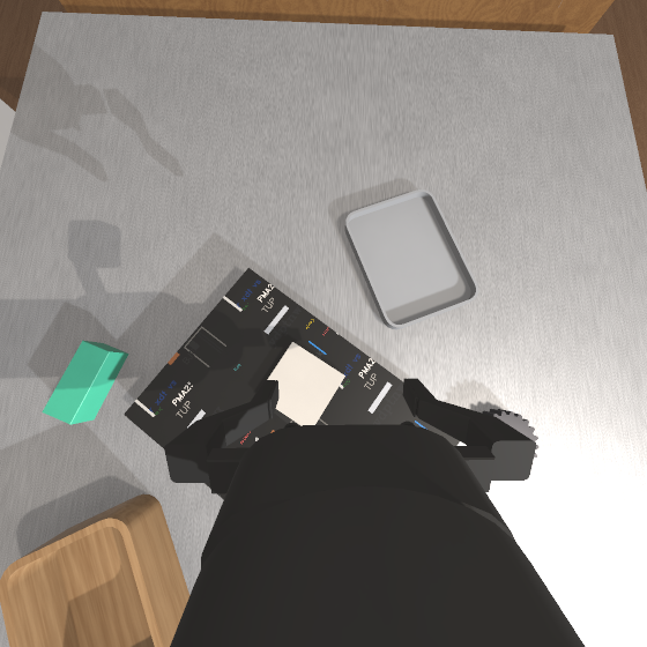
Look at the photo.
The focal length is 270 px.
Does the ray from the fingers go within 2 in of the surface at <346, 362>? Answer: yes
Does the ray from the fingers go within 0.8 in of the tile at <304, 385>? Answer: no
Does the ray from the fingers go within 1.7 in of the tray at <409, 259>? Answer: no
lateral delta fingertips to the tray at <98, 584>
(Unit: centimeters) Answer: I'd say 18.9 cm to the left.
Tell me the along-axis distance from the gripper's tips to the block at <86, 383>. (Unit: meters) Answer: Looks like 0.077 m.
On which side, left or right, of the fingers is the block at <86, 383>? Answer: I'd say left.
